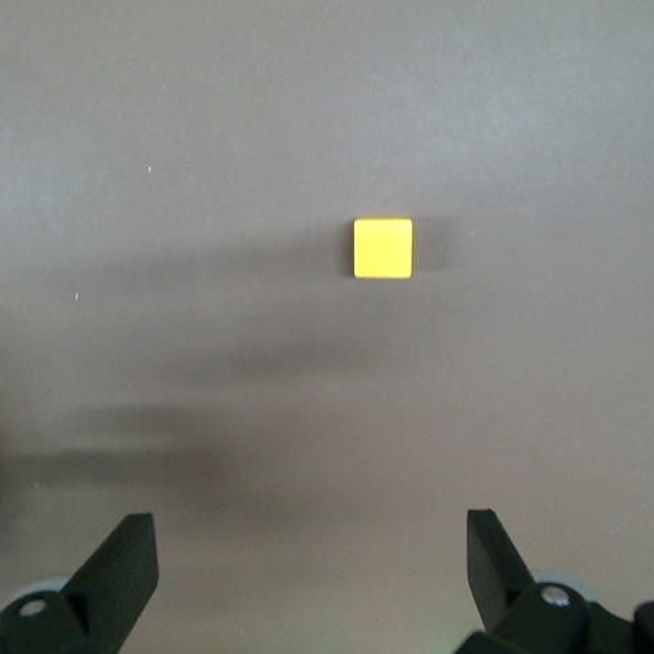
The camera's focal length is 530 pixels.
Prompt: Tell me how to nudge the arm so it's aiming right at the yellow block.
(A) right: 1.9 in and up: 4.0 in (B) left: 1.9 in and up: 4.0 in (C) left: 1.9 in and down: 4.0 in (D) right: 1.9 in and down: 4.0 in
Response: A

Prompt: the depth at the yellow block?
(A) 10.2 in (B) 5.7 in (C) 18.3 in
Response: C

